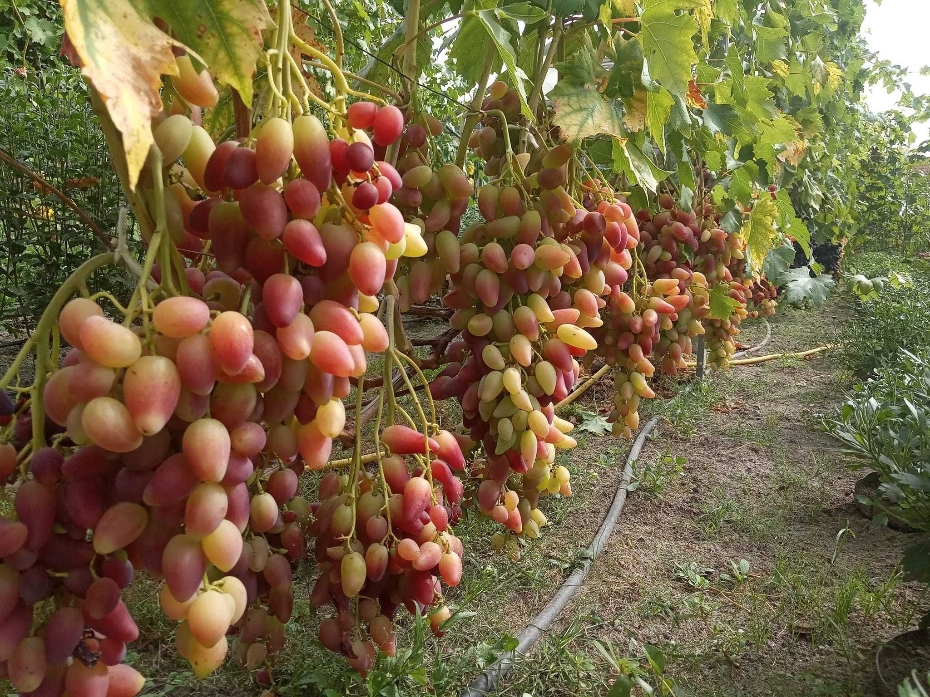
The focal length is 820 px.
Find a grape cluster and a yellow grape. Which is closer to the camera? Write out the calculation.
Grape cluster: pixel (524, 326), depth: about 61.7 cm
Yellow grape: pixel (150, 392), depth: about 33.8 cm
Compare the depths: 33.8 < 61.7
Answer: yellow grape
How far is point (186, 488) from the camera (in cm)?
35.3
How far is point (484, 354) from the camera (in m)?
0.63
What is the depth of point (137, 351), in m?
0.35
